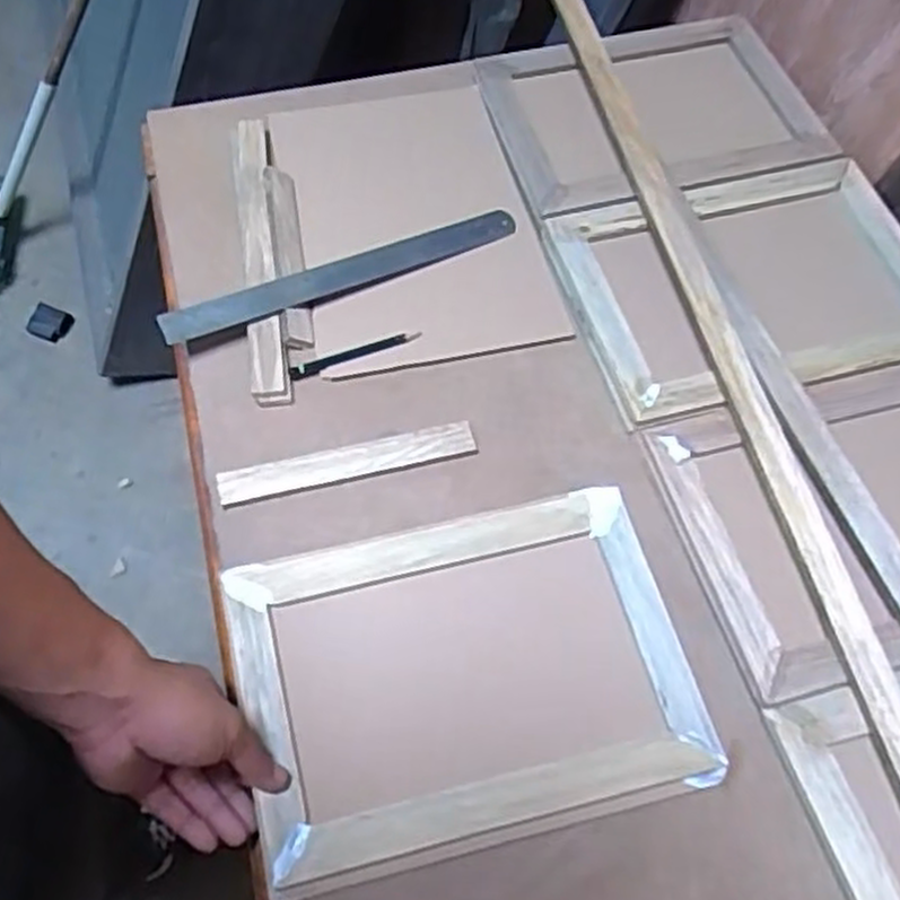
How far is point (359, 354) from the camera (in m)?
0.707
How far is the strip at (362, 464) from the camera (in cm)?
65.8
